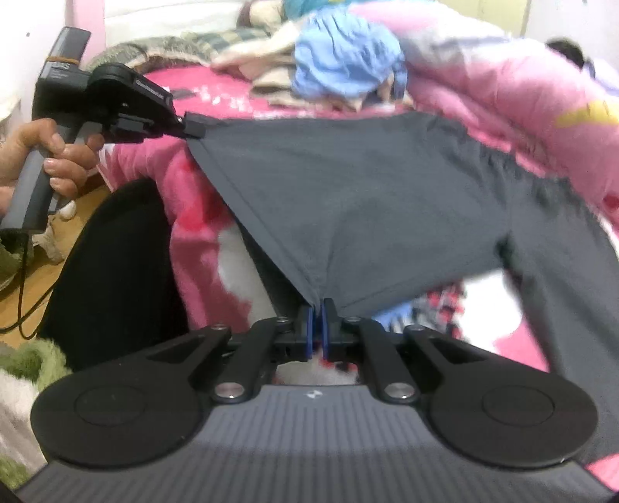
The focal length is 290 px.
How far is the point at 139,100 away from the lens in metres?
0.188

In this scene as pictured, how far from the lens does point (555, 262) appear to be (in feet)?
0.680

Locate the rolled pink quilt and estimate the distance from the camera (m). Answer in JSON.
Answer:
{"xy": [503, 96], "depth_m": 0.410}

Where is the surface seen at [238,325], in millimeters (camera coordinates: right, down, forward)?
(-58, 56, 202)

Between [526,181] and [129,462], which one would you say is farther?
[526,181]

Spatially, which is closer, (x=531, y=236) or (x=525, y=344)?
(x=525, y=344)

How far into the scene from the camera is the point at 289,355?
0.309ft

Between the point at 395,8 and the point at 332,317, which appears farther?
the point at 395,8

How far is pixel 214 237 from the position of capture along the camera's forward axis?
0.219 metres

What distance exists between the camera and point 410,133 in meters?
0.398

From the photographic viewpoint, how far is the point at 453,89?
480 millimetres

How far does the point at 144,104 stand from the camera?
0.195 meters

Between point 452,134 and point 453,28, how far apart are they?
28.9cm

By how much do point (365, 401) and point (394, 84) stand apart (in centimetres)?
61.4

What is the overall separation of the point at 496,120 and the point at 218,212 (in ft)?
1.789

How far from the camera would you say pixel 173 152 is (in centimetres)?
25.8

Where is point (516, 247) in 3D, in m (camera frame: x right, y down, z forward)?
(0.179, -0.002, 0.211)

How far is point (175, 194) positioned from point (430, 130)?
0.391 metres
